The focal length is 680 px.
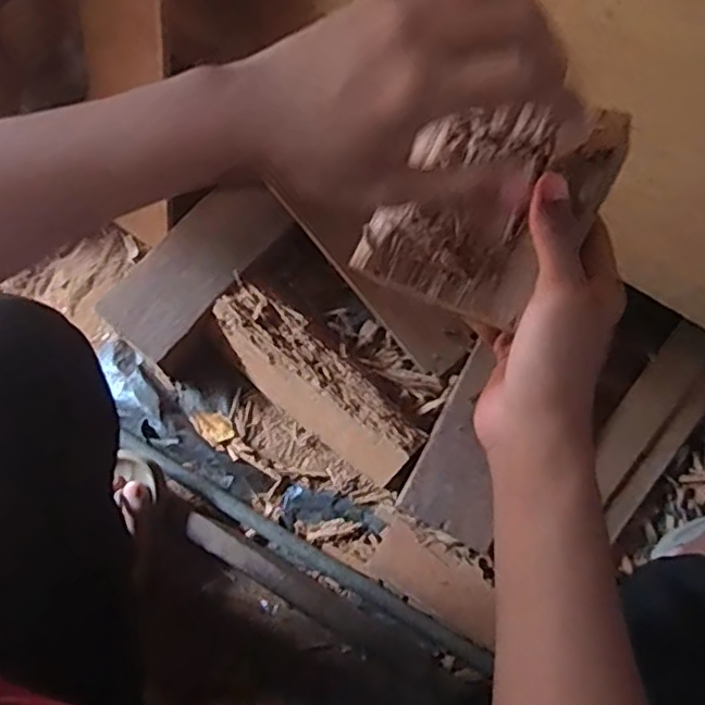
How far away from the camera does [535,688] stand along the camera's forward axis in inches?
13.09

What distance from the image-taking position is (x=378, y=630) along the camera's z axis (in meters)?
0.81

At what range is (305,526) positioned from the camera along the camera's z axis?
848 mm

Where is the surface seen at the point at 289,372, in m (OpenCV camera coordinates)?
(-0.079, 0.025, 0.861)

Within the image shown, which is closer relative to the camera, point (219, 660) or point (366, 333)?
point (219, 660)

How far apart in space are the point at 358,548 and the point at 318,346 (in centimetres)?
25.6

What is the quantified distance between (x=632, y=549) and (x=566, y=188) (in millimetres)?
646

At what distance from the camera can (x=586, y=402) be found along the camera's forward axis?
13.12 inches

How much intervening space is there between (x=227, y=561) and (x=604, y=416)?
0.51 m

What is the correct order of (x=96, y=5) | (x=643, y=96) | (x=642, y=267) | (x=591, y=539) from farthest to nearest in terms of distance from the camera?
(x=642, y=267) → (x=96, y=5) → (x=643, y=96) → (x=591, y=539)

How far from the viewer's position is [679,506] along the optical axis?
872 millimetres

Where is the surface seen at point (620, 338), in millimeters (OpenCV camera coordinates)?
(357, -18, 905)

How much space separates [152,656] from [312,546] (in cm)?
22.2

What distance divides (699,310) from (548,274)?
2.097ft

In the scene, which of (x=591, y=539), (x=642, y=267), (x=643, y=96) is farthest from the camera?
(x=642, y=267)

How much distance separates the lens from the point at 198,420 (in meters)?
0.89

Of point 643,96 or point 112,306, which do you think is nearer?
point 643,96

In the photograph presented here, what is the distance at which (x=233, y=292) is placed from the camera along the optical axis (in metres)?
0.88

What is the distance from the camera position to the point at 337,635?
0.81m

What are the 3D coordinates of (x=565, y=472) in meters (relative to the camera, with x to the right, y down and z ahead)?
(0.105, 0.059, 0.335)

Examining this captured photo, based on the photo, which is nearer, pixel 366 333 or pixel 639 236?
pixel 639 236

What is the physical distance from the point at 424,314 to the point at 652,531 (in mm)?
397

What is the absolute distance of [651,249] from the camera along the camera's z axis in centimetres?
82.4
